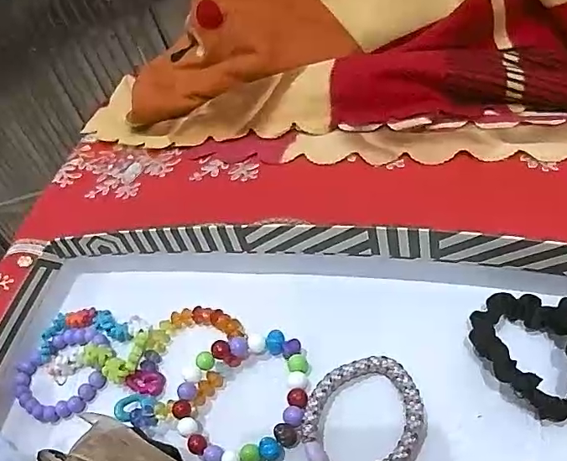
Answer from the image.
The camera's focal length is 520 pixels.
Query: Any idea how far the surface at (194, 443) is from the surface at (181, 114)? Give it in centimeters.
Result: 32.4 centimeters.
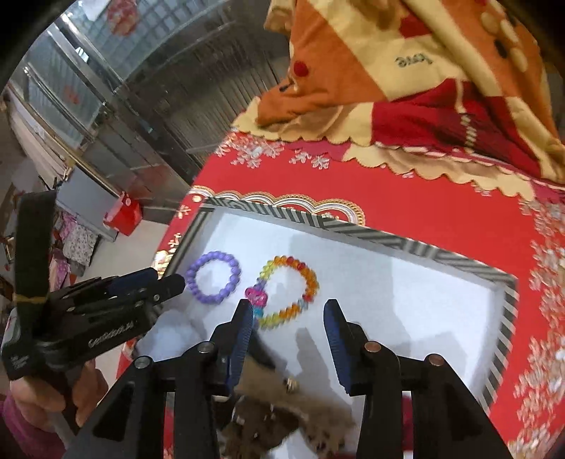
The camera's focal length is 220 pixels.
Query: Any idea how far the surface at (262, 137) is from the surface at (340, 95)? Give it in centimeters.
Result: 14.7 centimeters.
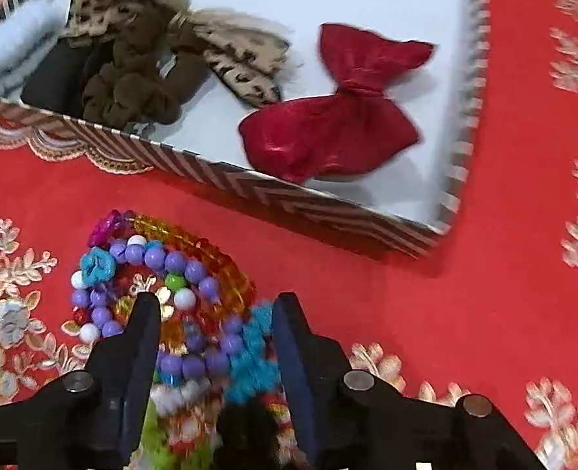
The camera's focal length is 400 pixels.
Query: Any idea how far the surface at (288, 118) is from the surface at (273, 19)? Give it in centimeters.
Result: 8.9 centimeters.
